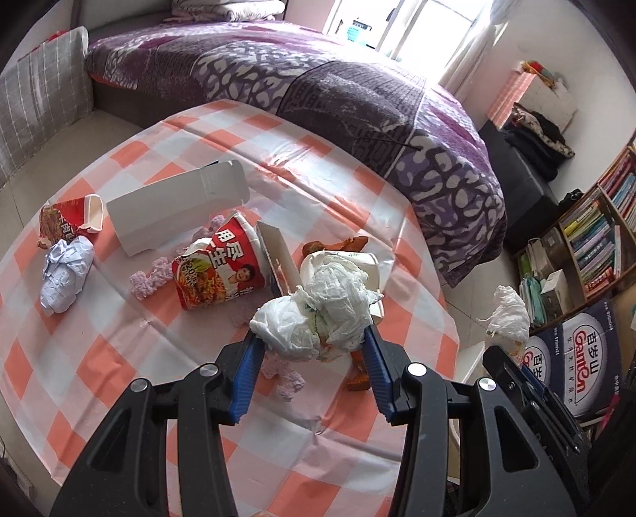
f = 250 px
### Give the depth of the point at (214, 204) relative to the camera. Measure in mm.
242

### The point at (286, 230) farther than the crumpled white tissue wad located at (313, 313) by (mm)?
184

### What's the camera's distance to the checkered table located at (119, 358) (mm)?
163

